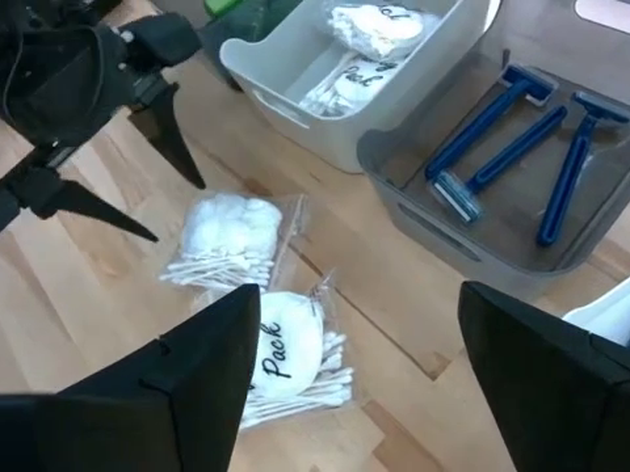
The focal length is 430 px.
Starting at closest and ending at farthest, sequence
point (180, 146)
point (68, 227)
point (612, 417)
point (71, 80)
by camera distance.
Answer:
point (612, 417) → point (71, 80) → point (180, 146) → point (68, 227)

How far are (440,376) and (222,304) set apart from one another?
212 millimetres

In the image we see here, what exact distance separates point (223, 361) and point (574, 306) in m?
0.257

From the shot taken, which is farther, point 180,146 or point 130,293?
point 130,293

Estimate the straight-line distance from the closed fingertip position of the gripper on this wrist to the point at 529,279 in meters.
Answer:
0.134

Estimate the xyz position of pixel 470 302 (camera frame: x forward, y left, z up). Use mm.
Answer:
(109, -40, -17)

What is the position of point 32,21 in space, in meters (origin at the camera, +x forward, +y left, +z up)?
(0.240, 0.157, 0.119)

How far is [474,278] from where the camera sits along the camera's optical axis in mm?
275

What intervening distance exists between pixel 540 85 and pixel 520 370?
0.298 meters

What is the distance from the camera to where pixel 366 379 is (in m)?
0.277

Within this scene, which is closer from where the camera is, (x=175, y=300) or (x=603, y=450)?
(x=603, y=450)

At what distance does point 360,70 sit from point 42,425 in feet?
1.182

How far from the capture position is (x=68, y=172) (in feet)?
1.435

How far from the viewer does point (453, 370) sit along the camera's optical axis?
0.265m

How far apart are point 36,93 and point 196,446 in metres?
0.223

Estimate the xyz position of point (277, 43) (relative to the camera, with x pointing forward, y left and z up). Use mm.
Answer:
(372, 32, 167)

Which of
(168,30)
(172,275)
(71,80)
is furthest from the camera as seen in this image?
(172,275)

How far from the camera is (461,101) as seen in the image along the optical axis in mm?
341

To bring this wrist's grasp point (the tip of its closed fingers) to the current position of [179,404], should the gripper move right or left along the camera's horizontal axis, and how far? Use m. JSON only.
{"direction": "left", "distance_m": 0.034}

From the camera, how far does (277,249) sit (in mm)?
330

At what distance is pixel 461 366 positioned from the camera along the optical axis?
0.265 metres

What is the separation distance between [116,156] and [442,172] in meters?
0.317

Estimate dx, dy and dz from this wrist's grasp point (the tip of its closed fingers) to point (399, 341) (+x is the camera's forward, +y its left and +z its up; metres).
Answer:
(0.173, -0.042, -0.052)

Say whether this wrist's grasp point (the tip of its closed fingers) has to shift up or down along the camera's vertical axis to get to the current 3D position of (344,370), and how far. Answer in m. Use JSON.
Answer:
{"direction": "down", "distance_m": 0.069}

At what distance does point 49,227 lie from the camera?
1.353 feet

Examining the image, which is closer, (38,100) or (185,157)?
(38,100)

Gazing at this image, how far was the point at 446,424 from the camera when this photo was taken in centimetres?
25.4
